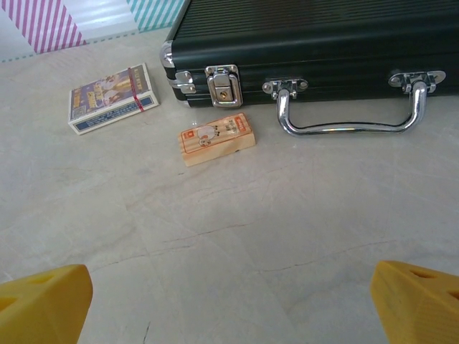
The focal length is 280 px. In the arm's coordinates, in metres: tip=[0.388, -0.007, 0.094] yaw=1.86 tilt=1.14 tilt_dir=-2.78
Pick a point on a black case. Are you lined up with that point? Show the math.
Black case: at (314, 49)
Going straight down, the gripper lands at: (255, 326)
Offset right in the image ≈ 0.060 m
Offset up in the image ≈ 0.163 m
Image right, in the arm's axes = (cos(yaw), sin(yaw)) = (cos(1.86), sin(1.86)) = (-0.285, 0.958)
Image up, in the arm's axes = (-sin(yaw), cos(yaw)) = (-0.958, -0.285)
Move = offset right * image right + offset up * image up = 0.060 * (-0.285, 0.958) + 0.163 * (-0.958, -0.285) = (-0.173, 0.011) m
Goal = tip + move = (0.388, -0.007) + (-0.173, 0.011) = (0.215, 0.004) m
Distance to move = sqrt((-0.173)^2 + 0.011^2) = 0.173 m
Lined up (within 0.02 m)? 0.173 >= 0.02, so no
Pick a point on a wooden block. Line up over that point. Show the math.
Wooden block: at (220, 137)
Going straight down, the gripper lands at: (255, 326)
Offset right in the image ≈ -0.017 m
Offset up in the image ≈ 0.132 m
Image right, in the arm's axes = (cos(yaw), sin(yaw)) = (cos(1.86), sin(1.86)) = (-0.285, 0.958)
Image up, in the arm's axes = (-sin(yaw), cos(yaw)) = (-0.958, -0.285)
Move = offset right * image right + offset up * image up = -0.017 * (-0.285, 0.958) + 0.132 * (-0.958, -0.285) = (-0.122, -0.054) m
Goal = tip + move = (0.388, -0.007) + (-0.122, -0.054) = (0.266, -0.061) m
Distance to move = sqrt((-0.122)^2 + (-0.054)^2) = 0.133 m
Lined up to begin with (within 0.02 m)? 0.133 >= 0.02, so no
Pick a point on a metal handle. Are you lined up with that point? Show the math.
Metal handle: at (419, 89)
Going straight down, the gripper lands at: (255, 326)
Offset right in the image ≈ 0.134 m
Offset up in the image ≈ 0.144 m
Image right, in the arm's axes = (cos(yaw), sin(yaw)) = (cos(1.86), sin(1.86)) = (-0.285, 0.958)
Image up, in the arm's axes = (-sin(yaw), cos(yaw)) = (-0.958, -0.285)
Move = offset right * image right + offset up * image up = 0.134 * (-0.285, 0.958) + 0.144 * (-0.958, -0.285) = (-0.176, 0.087) m
Goal = tip + move = (0.388, -0.007) + (-0.176, 0.087) = (0.212, 0.080) m
Distance to move = sqrt((-0.176)^2 + 0.087^2) = 0.196 m
Lined up (within 0.02 m)? 0.196 >= 0.02, so no
